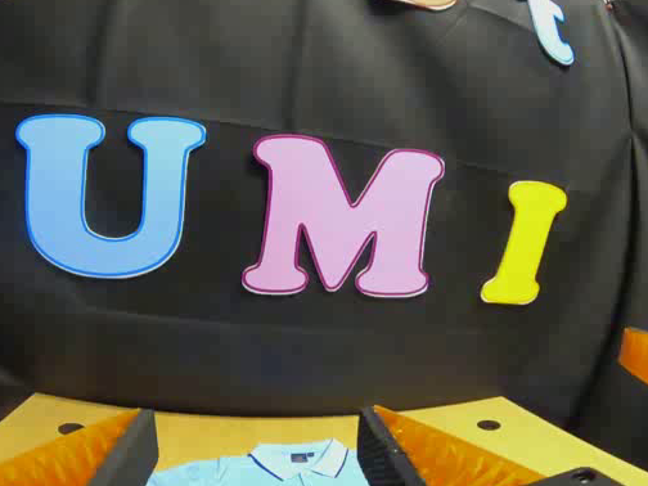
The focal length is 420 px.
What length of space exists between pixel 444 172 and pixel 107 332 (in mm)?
705

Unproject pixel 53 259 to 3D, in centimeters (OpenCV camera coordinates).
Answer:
(-44.0, 3.4, 56.8)

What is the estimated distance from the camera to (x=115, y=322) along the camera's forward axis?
0.634 m

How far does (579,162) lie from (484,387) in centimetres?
63.6

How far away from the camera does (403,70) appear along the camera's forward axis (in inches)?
27.82

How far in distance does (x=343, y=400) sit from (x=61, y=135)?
2.507 feet

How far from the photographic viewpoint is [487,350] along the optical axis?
0.848 meters

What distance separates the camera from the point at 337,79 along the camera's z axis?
26.71 inches

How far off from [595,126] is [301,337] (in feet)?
3.014

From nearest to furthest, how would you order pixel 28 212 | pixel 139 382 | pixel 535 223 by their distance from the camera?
pixel 28 212 → pixel 139 382 → pixel 535 223

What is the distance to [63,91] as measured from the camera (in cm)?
53.8

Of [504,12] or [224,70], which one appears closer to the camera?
[224,70]

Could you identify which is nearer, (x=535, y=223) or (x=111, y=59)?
(x=111, y=59)

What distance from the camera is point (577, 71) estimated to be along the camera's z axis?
83.4 centimetres

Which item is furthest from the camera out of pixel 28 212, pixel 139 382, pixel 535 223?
pixel 535 223

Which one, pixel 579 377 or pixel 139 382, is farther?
pixel 579 377

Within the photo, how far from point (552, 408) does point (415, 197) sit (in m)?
0.754

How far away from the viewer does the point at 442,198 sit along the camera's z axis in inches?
30.20

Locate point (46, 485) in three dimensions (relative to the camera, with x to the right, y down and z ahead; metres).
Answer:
(-0.073, 0.079, 0.076)

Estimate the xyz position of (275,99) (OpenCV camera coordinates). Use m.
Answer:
(-0.075, -0.275, 0.652)

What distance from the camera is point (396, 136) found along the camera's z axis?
2.368 ft

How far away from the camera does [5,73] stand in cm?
49.9

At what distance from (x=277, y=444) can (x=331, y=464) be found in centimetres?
11.5
